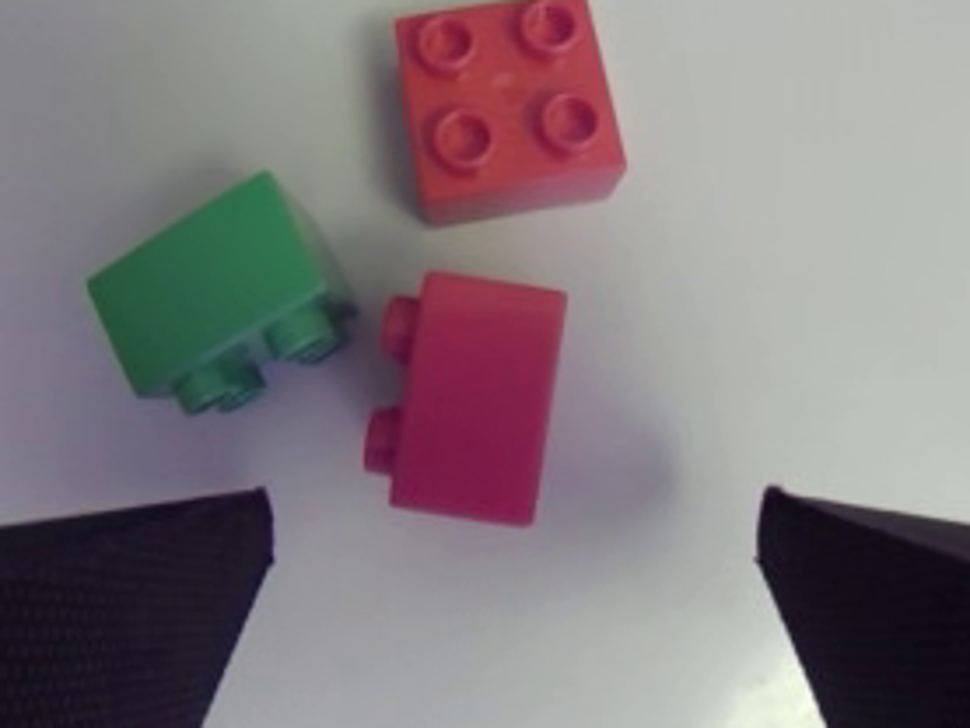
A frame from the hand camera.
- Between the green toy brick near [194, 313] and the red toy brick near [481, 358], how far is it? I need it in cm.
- The vector from the red toy brick near [481, 358] to the green toy brick near [194, 313] has a length of 4.0 cm.
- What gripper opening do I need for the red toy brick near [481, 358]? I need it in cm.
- From the image, the width of the red toy brick near [481, 358] is estimated at 1.9 cm.
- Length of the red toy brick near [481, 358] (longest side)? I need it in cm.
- The actual length of the red toy brick near [481, 358] is close to 3.1 cm.
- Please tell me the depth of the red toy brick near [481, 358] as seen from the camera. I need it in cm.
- The image puts the red toy brick near [481, 358] at a depth of 10.4 cm.
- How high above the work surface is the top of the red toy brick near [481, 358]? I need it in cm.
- Measured up from the work surface, the highest point of the red toy brick near [481, 358] is at 3.0 cm.
